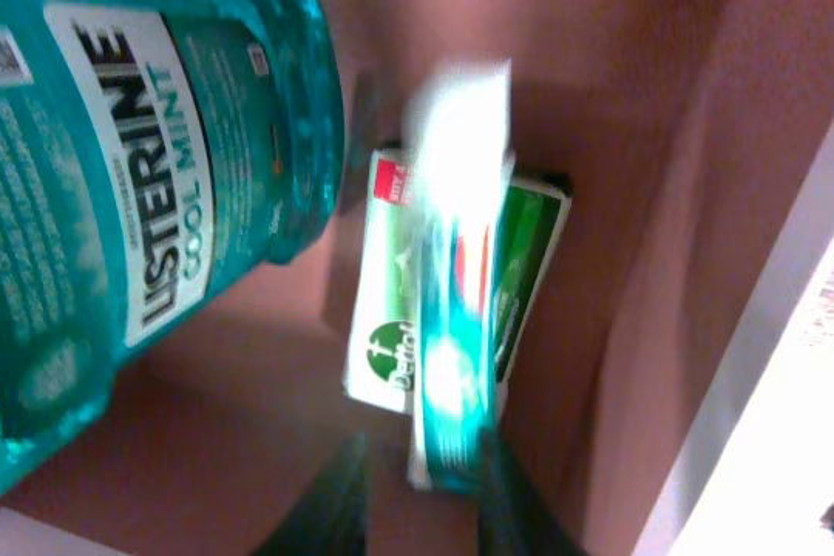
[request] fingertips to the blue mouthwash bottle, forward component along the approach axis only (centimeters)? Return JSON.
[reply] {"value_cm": 0.9}
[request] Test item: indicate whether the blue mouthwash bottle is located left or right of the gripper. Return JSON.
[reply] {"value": "left"}
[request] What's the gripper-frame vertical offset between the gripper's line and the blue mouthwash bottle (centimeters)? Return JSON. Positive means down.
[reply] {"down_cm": -6.1}
